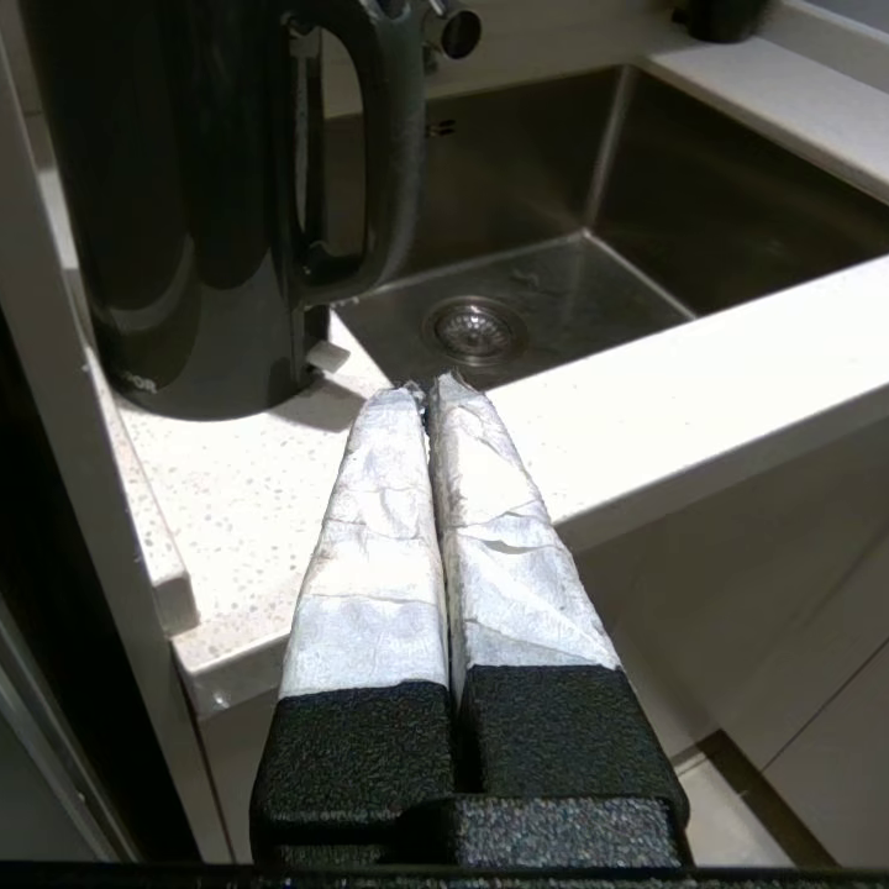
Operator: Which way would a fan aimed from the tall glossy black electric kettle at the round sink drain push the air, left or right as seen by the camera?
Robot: right
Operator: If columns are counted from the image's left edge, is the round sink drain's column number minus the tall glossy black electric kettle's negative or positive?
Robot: positive
